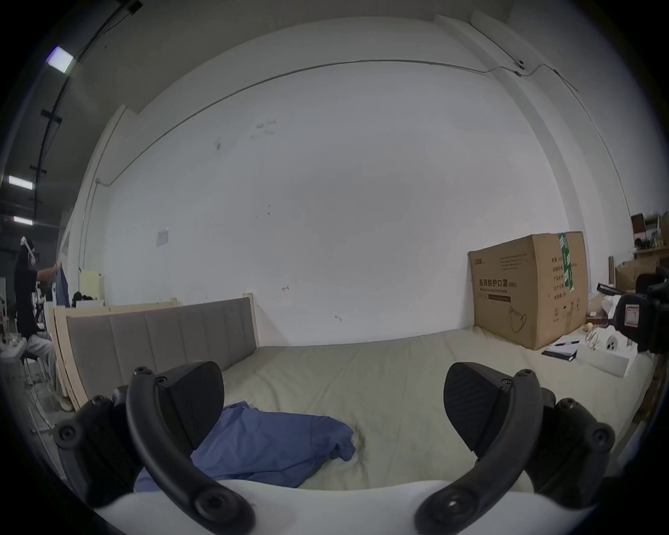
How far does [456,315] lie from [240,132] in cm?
235.9

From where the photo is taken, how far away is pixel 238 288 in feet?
4.389

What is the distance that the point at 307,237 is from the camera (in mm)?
1293

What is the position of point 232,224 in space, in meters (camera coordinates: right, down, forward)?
(-0.795, -0.337, 1.379)

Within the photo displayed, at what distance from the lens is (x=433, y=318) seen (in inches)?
45.38

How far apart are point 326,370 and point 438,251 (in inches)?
38.63

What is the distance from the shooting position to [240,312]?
1.121 m

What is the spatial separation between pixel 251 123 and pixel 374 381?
2.183 meters

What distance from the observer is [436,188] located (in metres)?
1.189

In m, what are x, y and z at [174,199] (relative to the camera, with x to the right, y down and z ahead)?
(-1.642, -0.702, 1.508)

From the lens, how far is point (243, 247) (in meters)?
1.353

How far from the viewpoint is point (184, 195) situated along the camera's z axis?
4.877ft

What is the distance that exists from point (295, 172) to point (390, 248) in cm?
87.5

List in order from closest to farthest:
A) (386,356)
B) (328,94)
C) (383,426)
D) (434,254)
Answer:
1. (383,426)
2. (386,356)
3. (434,254)
4. (328,94)

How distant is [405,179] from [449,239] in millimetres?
503

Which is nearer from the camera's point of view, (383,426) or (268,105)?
(383,426)

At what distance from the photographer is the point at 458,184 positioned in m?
1.163

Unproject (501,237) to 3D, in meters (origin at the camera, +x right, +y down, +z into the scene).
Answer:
(1.217, -0.223, 1.095)

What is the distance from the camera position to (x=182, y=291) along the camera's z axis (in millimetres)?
1414

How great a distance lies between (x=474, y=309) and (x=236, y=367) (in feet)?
4.910

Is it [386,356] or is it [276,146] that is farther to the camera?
[276,146]

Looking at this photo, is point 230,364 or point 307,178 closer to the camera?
point 230,364

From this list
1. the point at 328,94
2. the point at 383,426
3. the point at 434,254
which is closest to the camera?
the point at 383,426
